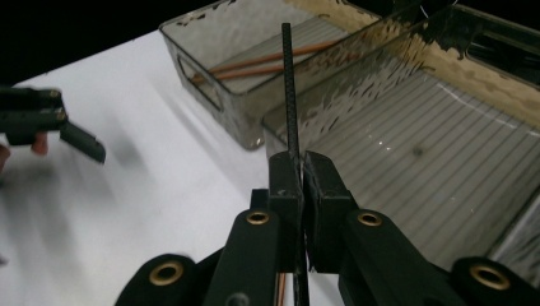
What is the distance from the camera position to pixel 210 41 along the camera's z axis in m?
0.347

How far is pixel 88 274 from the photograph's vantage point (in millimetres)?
220

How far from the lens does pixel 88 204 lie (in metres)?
0.259

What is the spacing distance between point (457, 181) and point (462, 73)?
0.472ft

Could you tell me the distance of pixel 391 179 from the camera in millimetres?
253

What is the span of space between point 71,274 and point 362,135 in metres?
0.287

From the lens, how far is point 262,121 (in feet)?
0.659

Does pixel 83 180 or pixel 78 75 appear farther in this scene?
pixel 78 75

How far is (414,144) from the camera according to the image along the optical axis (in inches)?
10.78

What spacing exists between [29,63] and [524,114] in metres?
0.634

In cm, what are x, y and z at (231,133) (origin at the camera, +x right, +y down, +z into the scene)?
(-4.0, -2.1, 28.9)

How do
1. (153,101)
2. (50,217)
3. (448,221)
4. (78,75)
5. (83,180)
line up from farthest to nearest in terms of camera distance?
(78,75), (153,101), (83,180), (50,217), (448,221)

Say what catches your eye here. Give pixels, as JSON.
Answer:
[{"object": "chopstick", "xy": [289, 82]}]

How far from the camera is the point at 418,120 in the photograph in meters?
0.293

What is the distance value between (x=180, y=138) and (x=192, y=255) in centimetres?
13.1

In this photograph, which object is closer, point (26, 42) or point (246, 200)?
point (246, 200)

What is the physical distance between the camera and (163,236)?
23.5cm

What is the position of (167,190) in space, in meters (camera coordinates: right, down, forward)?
(-0.097, 0.036, 0.263)
